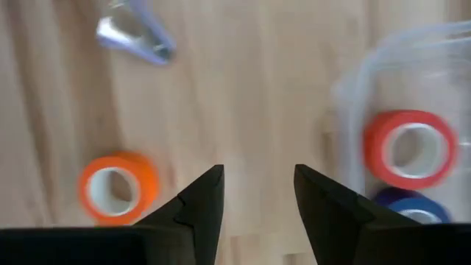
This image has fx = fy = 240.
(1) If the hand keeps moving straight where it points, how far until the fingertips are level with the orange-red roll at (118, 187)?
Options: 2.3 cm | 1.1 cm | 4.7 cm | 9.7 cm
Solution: 9.7 cm
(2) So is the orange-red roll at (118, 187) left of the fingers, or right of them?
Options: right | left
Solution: left
